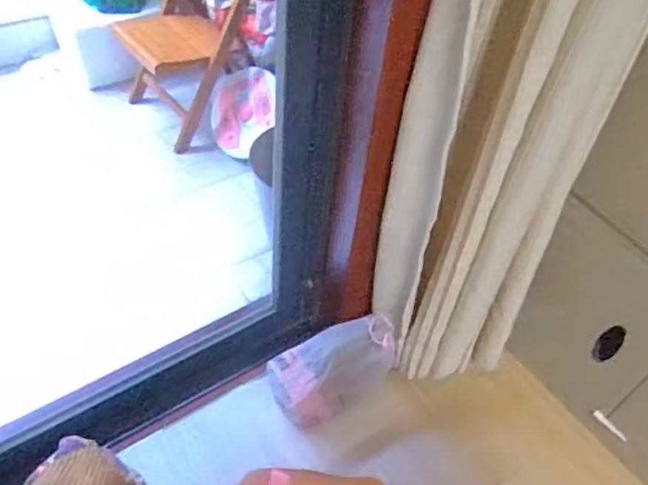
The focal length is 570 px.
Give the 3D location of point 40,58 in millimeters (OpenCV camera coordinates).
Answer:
(-1058, -689, 2131)

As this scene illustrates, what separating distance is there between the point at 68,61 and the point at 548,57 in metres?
1.981

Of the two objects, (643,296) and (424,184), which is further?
(643,296)

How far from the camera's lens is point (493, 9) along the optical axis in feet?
2.345

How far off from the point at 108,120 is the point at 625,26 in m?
1.981

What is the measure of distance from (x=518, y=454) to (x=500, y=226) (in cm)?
56.3

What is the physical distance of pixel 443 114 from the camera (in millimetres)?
742

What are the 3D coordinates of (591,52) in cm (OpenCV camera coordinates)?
(31.4, -22.3, 67.0)

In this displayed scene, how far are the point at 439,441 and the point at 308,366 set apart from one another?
354mm

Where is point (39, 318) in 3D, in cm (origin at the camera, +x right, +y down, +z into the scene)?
(-111.7, 29.8, 224.3)

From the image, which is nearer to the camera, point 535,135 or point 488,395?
point 535,135

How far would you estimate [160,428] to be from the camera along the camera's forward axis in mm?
1116

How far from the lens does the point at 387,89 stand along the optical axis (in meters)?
0.797

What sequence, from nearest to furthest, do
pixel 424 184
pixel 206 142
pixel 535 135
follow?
pixel 535 135 → pixel 424 184 → pixel 206 142

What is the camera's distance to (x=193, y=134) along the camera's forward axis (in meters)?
1.831

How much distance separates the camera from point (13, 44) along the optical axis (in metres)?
2.107

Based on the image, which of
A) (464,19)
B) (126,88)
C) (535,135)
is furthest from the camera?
(126,88)

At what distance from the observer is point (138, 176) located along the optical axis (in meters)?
2.312

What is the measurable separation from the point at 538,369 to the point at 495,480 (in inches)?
9.55

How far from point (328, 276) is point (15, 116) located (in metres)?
1.620

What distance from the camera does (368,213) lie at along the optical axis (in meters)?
0.960

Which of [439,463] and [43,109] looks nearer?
[439,463]

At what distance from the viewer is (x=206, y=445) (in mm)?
1115
